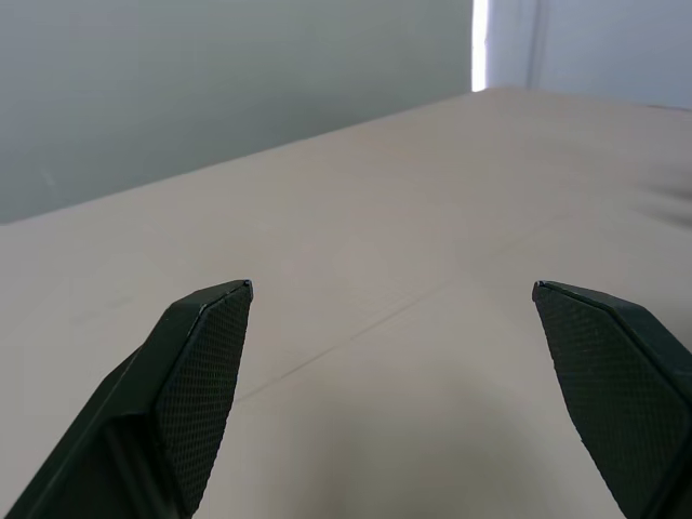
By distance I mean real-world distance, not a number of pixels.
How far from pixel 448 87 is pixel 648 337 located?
92.1 cm

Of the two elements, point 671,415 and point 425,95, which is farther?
point 425,95

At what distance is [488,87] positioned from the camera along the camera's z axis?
93.8 centimetres

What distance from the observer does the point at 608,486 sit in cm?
7.3

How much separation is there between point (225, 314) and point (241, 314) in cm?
1.1

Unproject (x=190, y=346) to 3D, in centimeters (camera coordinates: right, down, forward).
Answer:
(-2.5, 1.3, 6.7)

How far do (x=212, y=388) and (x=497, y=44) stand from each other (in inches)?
40.06

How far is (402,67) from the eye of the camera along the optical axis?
0.840 meters

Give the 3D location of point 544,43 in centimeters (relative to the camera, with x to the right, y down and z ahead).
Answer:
(41.7, -46.4, 89.1)

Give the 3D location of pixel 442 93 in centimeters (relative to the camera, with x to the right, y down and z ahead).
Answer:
(20.0, -35.5, 89.1)

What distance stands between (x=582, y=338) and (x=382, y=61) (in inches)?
33.22

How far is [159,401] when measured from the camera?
58 millimetres

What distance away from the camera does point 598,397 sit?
7.6 cm

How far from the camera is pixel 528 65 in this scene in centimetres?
92.1

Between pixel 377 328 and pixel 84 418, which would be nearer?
pixel 84 418

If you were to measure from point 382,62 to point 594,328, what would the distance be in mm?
846

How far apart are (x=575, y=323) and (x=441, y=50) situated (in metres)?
0.903

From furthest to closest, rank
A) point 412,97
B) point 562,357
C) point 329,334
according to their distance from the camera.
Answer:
point 412,97, point 329,334, point 562,357

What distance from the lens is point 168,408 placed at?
0.197 ft

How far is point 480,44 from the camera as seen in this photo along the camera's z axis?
88.7cm

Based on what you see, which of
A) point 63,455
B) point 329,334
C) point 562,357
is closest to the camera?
point 63,455

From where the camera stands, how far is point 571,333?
0.281 feet
